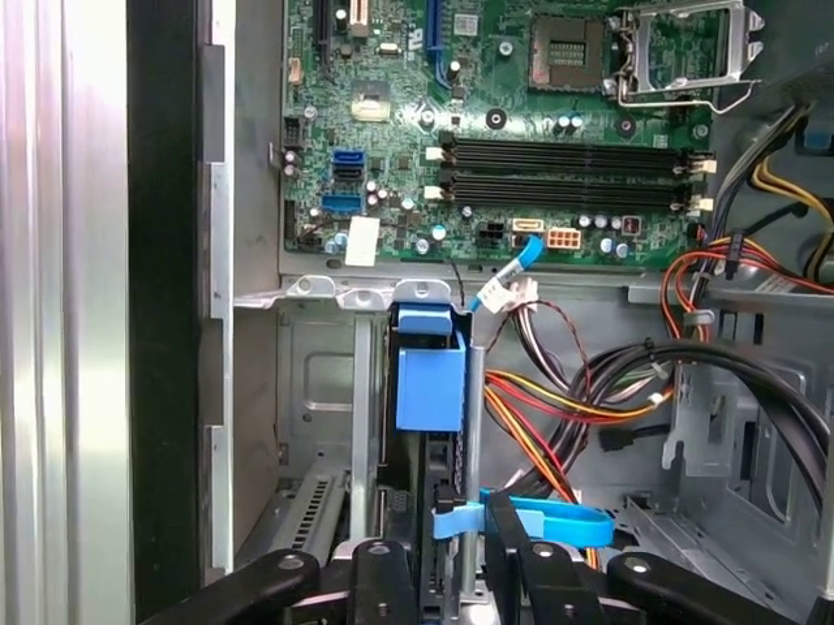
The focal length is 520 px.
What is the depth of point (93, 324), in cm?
31.6
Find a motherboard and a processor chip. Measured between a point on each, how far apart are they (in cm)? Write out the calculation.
Motherboard: at (461, 123), depth ≈ 29.1 cm
Processor chip: at (566, 44), depth ≈ 28.8 cm
Gap in the image plane ≈ 7.3 cm
Depth gap = 29.1 − 28.8 = 0.3 cm
Total distance = √(gap in the image plane² + depth gap²) = √(7.3² + 0.3²) = 7.3 cm
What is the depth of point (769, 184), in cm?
26.6
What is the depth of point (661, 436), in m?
0.324
